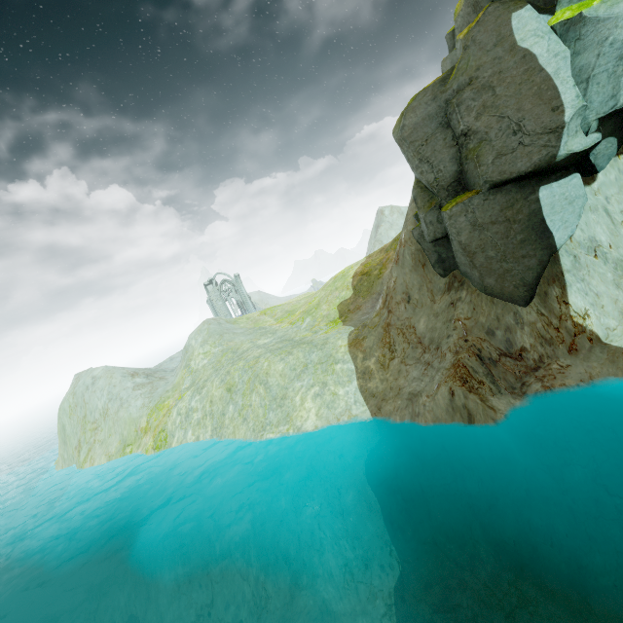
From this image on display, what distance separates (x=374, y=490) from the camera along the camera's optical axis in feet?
46.9

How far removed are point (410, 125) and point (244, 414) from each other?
64.0 feet

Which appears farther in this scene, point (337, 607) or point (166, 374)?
point (166, 374)

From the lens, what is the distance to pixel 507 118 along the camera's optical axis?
1177cm

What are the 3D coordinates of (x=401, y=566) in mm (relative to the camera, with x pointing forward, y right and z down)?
(12391, 3582, 10125)

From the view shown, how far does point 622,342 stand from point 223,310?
5578cm

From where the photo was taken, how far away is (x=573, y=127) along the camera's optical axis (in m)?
11.2

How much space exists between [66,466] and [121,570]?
62.4 feet

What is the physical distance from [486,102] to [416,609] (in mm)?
19327

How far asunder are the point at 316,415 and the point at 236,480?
6516 millimetres

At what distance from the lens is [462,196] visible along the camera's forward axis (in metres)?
13.2

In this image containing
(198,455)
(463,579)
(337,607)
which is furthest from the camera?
(198,455)

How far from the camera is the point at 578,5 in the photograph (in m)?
10.8

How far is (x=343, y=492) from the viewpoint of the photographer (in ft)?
48.6

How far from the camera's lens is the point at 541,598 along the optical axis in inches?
402

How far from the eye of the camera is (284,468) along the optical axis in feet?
56.1

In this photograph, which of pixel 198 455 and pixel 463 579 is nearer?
pixel 463 579

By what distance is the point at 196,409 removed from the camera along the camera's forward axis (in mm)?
25438

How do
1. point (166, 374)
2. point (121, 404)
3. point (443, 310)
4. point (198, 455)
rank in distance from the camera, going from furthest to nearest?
1. point (166, 374)
2. point (121, 404)
3. point (198, 455)
4. point (443, 310)

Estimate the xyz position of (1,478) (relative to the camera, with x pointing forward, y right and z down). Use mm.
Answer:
(56625, -56360, 30347)

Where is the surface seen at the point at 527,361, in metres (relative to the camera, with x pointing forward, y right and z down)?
(13.17, 9.12, 2.12)

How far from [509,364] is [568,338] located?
7.80ft

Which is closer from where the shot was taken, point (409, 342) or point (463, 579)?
point (463, 579)
